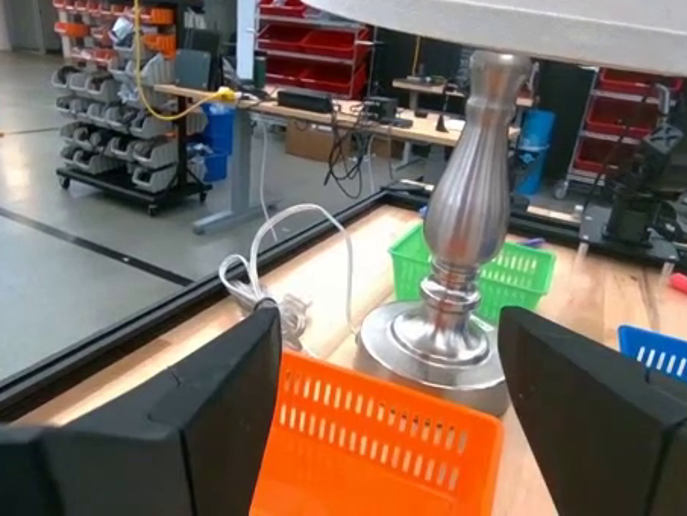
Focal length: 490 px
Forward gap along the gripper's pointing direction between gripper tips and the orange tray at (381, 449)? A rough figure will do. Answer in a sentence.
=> The along-axis distance from the fingertips to the orange tray at (381, 449) works out to 0.14 m.
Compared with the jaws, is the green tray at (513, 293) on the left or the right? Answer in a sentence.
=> To center on the green tray at (513, 293), the arm must translate right.
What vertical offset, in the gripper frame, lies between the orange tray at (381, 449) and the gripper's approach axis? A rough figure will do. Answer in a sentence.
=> In the gripper frame, the vertical correction needed to align with the orange tray at (381, 449) is 0.16 m down.
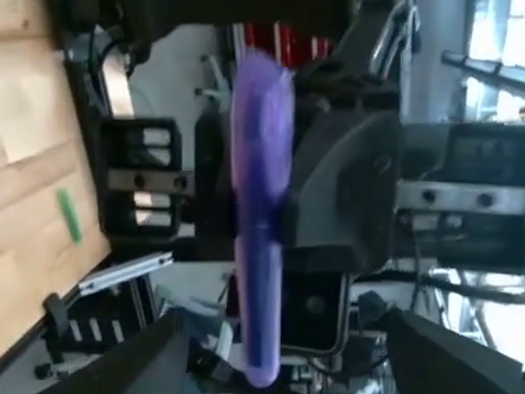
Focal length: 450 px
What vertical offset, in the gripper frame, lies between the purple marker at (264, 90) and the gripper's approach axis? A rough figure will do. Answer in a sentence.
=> In the gripper frame, the vertical correction needed to align with the purple marker is 0.06 m up.
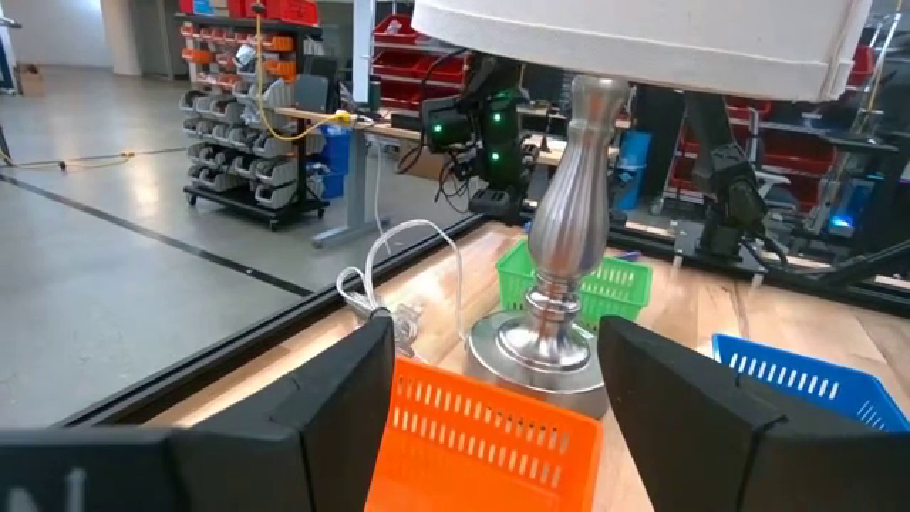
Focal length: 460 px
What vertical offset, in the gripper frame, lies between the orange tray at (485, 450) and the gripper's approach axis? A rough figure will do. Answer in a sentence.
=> In the gripper frame, the vertical correction needed to align with the orange tray at (485, 450) is 0.16 m down.
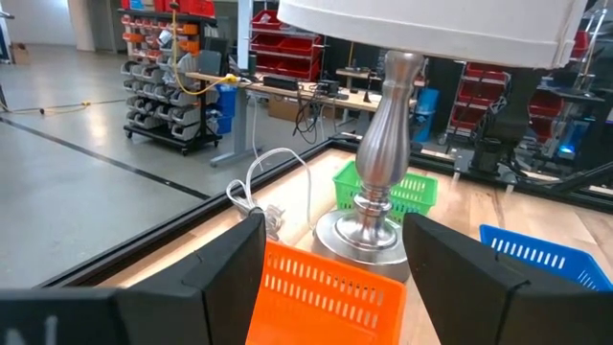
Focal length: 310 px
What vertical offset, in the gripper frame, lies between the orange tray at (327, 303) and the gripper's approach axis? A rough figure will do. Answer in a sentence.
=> In the gripper frame, the vertical correction needed to align with the orange tray at (327, 303) is 0.16 m down.
